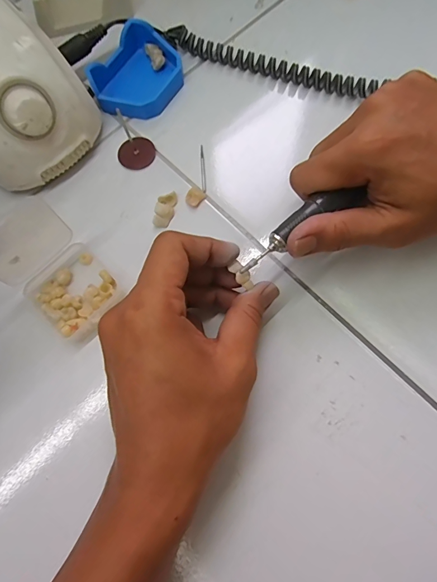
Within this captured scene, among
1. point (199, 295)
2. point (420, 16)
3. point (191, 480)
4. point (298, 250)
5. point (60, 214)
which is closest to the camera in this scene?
point (191, 480)

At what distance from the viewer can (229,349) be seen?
200mm

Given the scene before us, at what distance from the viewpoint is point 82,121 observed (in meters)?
0.278

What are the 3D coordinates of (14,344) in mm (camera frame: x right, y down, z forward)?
(-165, 43, 294)

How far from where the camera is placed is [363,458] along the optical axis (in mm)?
229

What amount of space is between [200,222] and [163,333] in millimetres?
131

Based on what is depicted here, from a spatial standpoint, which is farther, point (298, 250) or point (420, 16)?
point (420, 16)

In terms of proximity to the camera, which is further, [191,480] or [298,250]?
[298,250]

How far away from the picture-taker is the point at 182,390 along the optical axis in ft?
0.578

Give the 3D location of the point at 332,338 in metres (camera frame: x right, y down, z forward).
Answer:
(0.078, 0.033, 0.250)

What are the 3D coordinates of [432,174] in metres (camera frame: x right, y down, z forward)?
(0.118, -0.064, 0.201)

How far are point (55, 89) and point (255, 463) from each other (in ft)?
0.942

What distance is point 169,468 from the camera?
0.174 metres

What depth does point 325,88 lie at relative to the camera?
304mm

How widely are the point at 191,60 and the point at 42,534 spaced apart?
1.740 ft

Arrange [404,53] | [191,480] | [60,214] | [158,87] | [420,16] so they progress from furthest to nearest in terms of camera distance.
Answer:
[404,53], [420,16], [158,87], [60,214], [191,480]

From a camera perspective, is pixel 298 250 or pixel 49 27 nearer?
pixel 298 250

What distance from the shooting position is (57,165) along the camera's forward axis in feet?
0.918

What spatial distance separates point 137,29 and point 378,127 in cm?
23.5

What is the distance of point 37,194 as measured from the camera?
288 mm

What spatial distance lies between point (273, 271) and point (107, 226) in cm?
13.2

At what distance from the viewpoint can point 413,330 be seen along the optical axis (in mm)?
250

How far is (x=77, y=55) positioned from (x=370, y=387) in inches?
13.59
